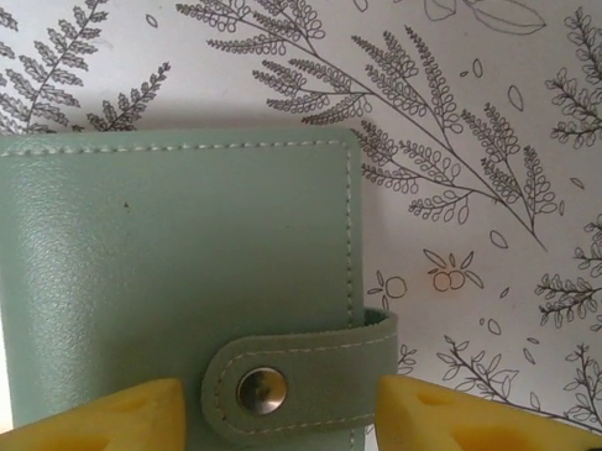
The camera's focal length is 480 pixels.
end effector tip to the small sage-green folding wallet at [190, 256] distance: 0.03m
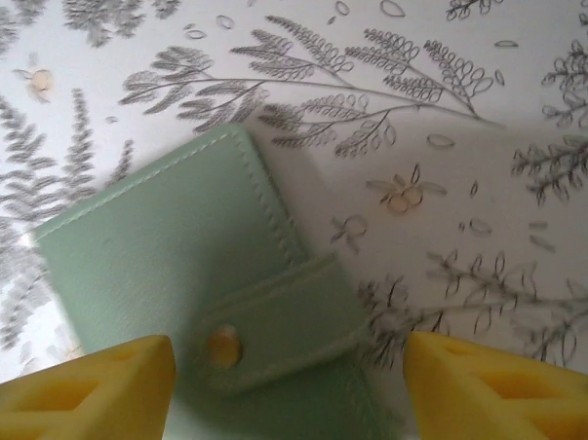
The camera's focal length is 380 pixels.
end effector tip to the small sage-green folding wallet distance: 0.04m
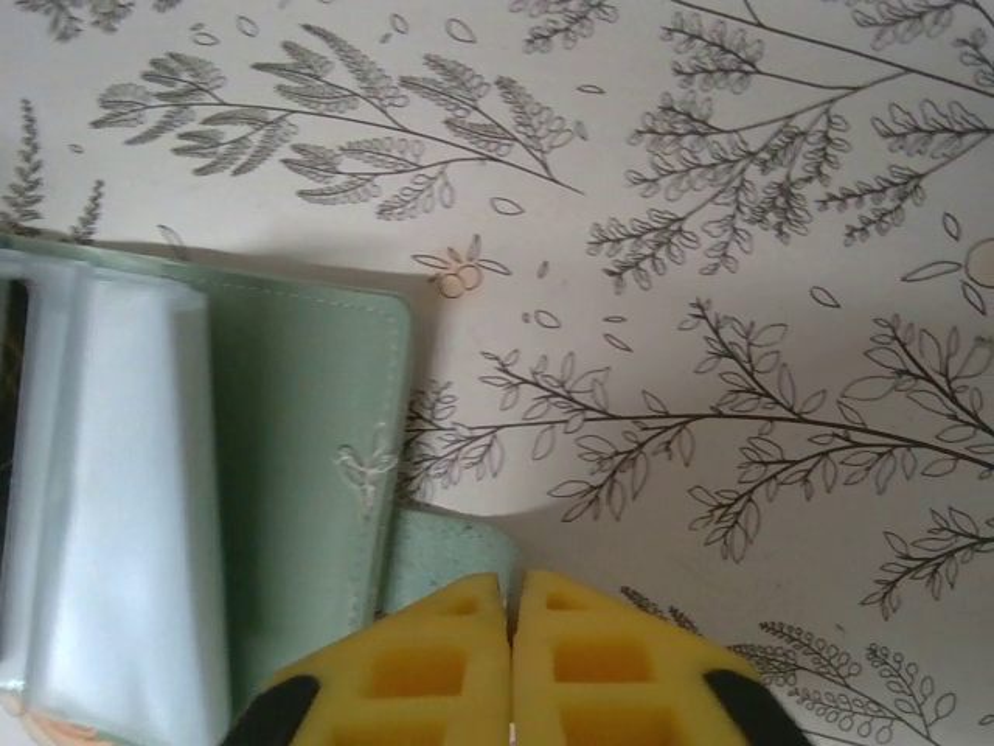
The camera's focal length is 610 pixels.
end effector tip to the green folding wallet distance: 0.06m
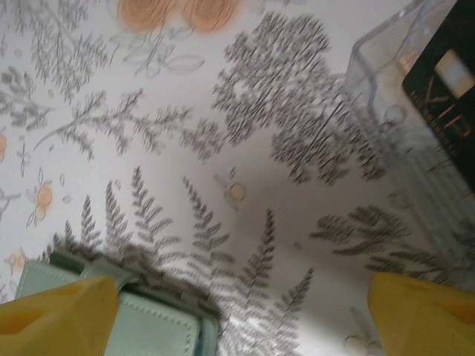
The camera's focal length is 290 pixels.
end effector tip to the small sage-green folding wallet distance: 0.05m
